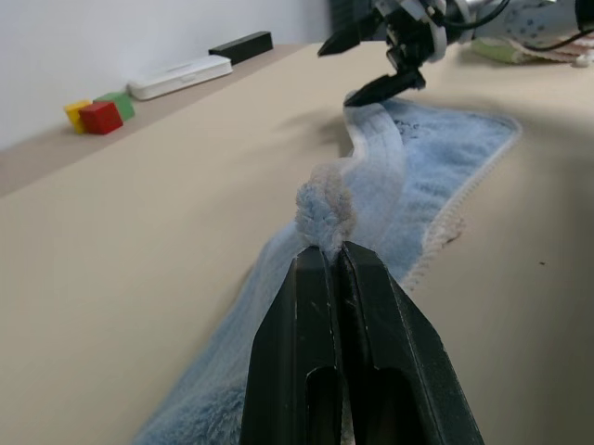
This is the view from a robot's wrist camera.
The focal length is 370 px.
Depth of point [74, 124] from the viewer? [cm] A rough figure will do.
approx. 56 centimeters

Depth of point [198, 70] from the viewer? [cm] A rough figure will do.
approx. 70 centimeters

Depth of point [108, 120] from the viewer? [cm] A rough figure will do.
approx. 55 centimeters

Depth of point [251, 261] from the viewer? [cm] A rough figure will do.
approx. 26 centimeters

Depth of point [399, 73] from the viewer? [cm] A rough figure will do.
approx. 39 centimeters

